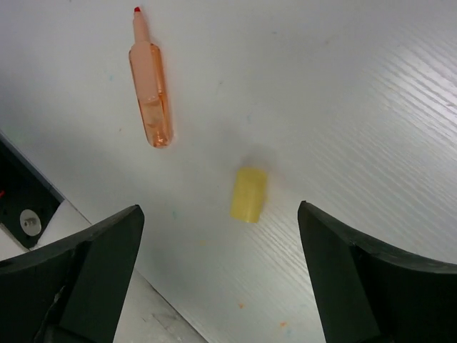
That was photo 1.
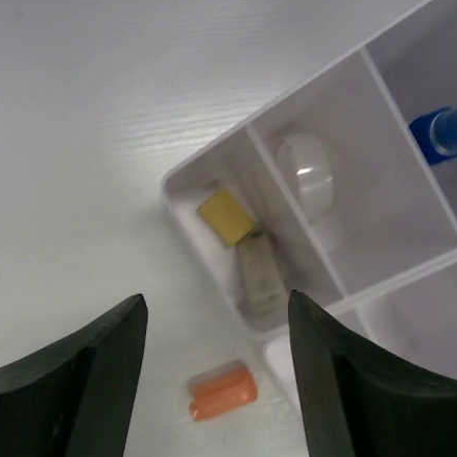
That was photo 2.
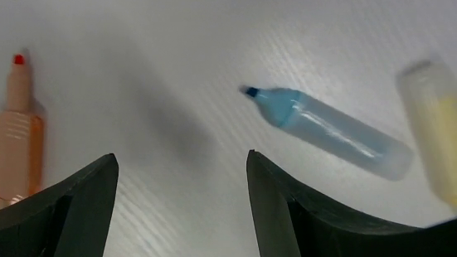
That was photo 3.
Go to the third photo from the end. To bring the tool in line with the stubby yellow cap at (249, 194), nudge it right.
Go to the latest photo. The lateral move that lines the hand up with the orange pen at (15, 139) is 3.5 in left.
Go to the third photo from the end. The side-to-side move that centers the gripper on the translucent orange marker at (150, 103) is 2.3 in left.
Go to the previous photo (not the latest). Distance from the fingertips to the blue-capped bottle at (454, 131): 4.5 in.
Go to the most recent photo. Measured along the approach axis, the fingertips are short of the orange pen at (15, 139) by 0.8 in.
